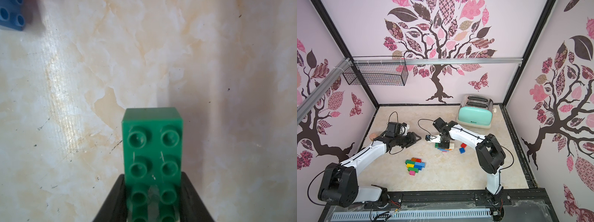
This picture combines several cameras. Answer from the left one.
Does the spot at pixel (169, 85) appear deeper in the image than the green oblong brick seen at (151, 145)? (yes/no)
Yes.
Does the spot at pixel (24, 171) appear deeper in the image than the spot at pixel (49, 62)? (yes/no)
Yes.
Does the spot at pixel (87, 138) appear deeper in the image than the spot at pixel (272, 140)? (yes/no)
No.
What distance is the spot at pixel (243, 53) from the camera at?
15.6 centimeters.
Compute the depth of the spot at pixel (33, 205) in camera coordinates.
17.8 centimeters.
